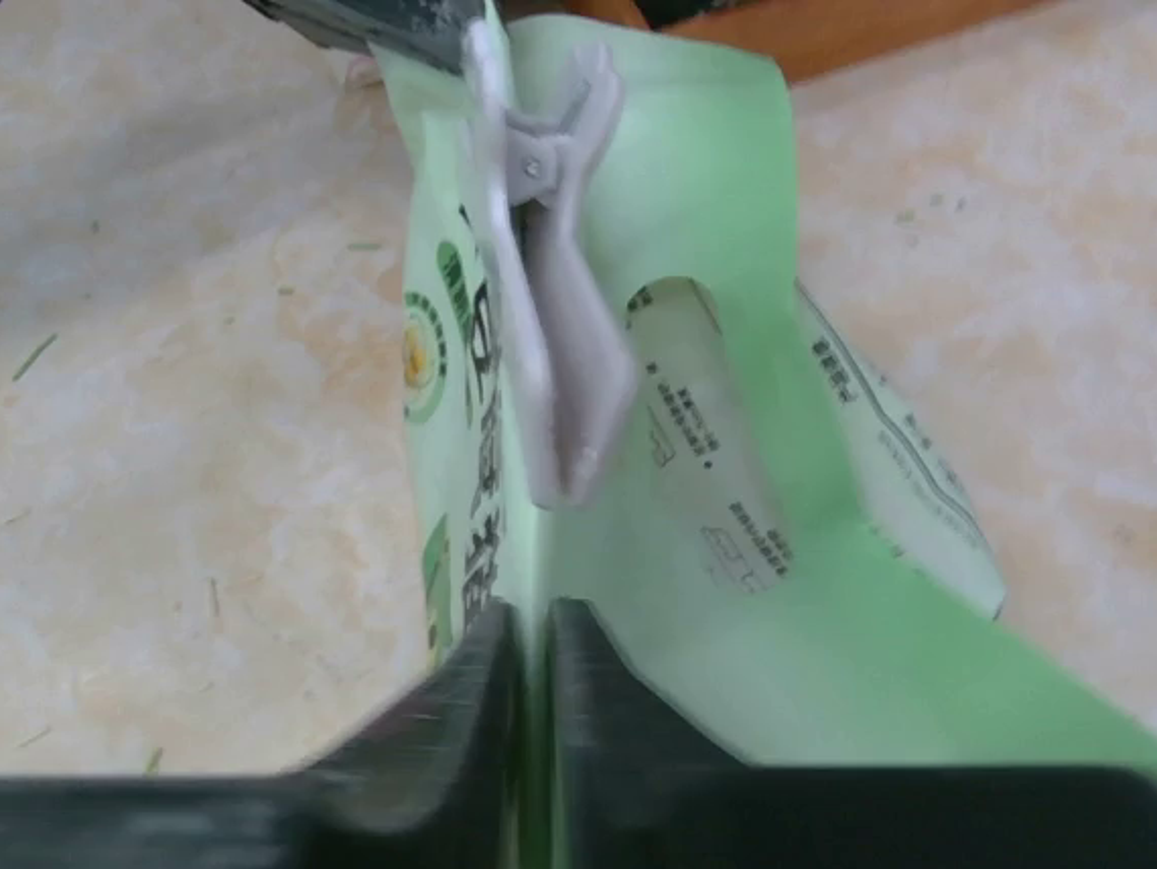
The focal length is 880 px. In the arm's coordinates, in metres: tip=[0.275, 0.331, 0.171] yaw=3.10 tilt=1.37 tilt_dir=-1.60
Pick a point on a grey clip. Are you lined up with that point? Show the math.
Grey clip: at (557, 346)
Going straight down, the gripper lands at: (541, 614)
Gap right in the image ≈ 0.004 m
Gap up in the image ≈ 0.028 m
Image right, in the arm's axes = (cos(yaw), sin(yaw)) = (cos(3.10), sin(3.10)) = (-0.999, 0.042)
Image up, in the arm's axes = (-sin(yaw), cos(yaw)) = (-0.042, -0.999)
Move = gap right × image right + gap up × image up = 0.004 × (-0.999, 0.042) + 0.028 × (-0.042, -0.999) = (-0.005, -0.028) m
Goal = tip + move = (0.275, 0.331) + (-0.005, -0.028) = (0.270, 0.303) m
Length of the move = √((-0.005)² + (-0.028)²) = 0.028 m
Lined up (within 0.02 m)? 0.028 ≥ 0.02, so no
